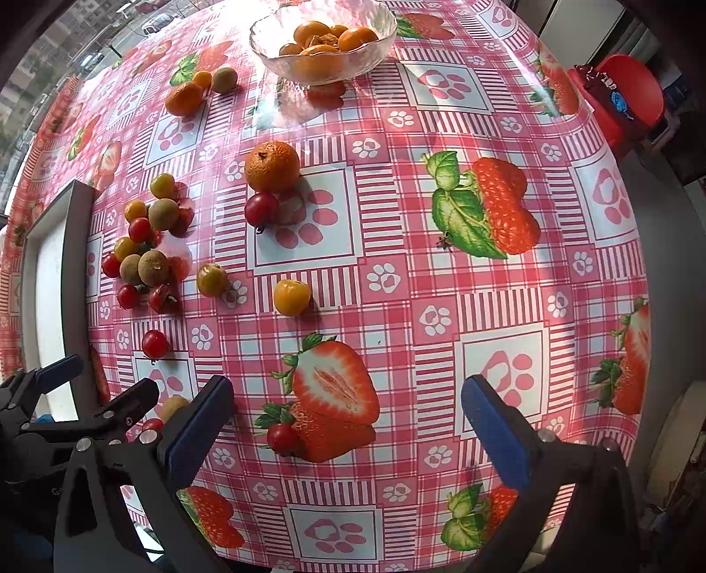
For an arm entering from the left edge of the camera's view, which of the yellow-orange tomato at <290, 295> or the red cherry tomato at <114, 261> is first in line? the red cherry tomato
Would sliding the red cherry tomato at <114, 261> leftward in the image start closing the horizontal gap to the yellow-orange tomato at <290, 295>? no
